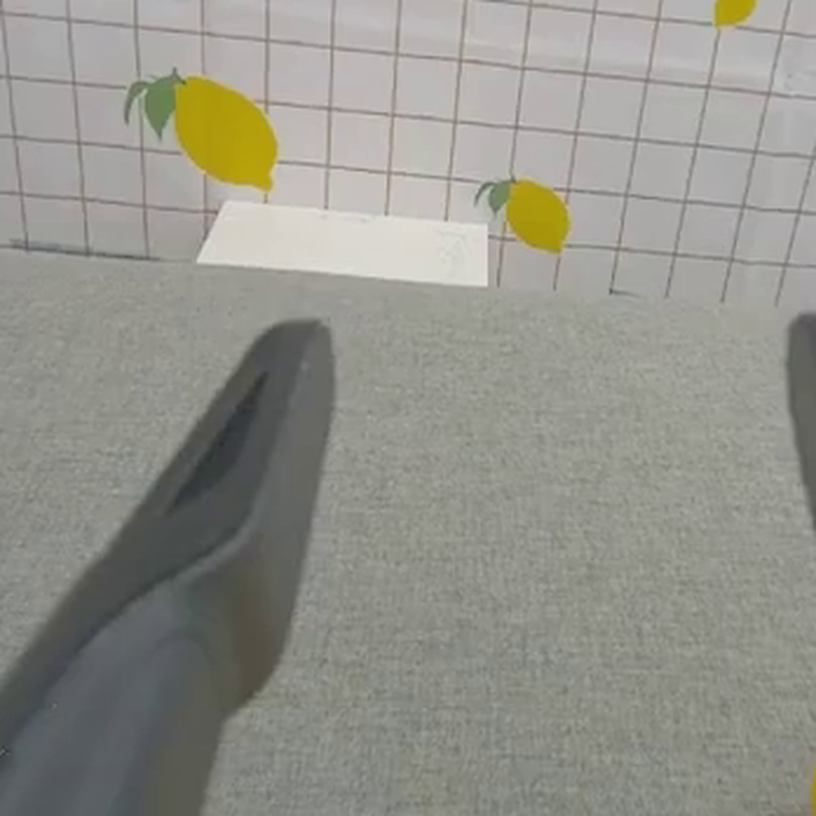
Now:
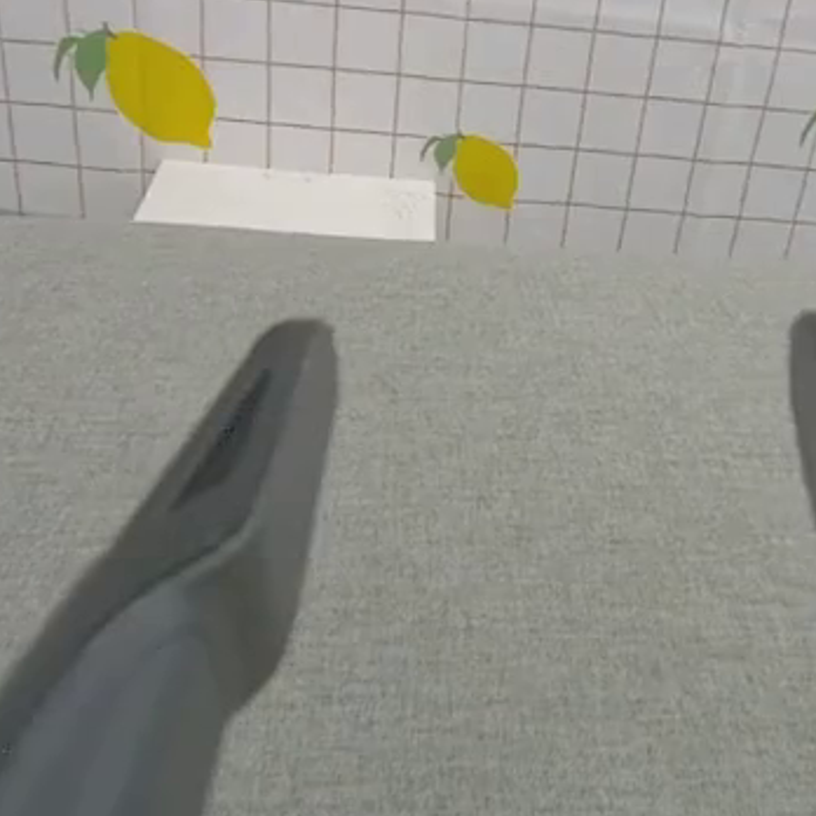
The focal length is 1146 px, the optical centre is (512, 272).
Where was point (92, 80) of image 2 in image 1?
[160, 123]
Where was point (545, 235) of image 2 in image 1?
[594, 280]
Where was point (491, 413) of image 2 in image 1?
[561, 457]
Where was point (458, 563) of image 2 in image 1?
[534, 600]
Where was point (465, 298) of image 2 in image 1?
[533, 345]
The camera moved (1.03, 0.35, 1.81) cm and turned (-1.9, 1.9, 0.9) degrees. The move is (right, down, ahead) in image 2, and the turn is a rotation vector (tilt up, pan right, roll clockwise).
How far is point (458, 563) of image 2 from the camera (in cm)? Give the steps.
In image 1: (534, 600)
Lens distortion: small
Without the rotation = (534, 600) rotated by (1.9, -1.9, -0.9) degrees = (501, 559)
Disparity in x = 501 - 458 = 43 px
Pixels from centre = 501 - 512 = -11 px
Depth = (focal length * move right - pixels from centre * move ahead) / disparity = (1146 * 1.03 - (-11) * 1.81) / 43 = (1180.38 - (-19.91)) / 43 = 1200.29 / 43 = 27.9 cm
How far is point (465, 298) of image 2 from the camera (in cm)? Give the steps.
In image 1: (533, 345)
Lens distortion: small
Without the rotation = (533, 345) rotated by (1.9, -1.9, -0.9) degrees = (496, 307)
Disparity in x = 496 - 465 = 31 px
Pixels from centre = 496 - 512 = -16 px
Depth = (focal length * move right - pixels from centre * move ahead) / disparity = (1146 * 1.03 - (-16) * 1.81) / 31 = (1180.38 - (-28.96)) / 31 = 1209.34 / 31 = 39.0 cm
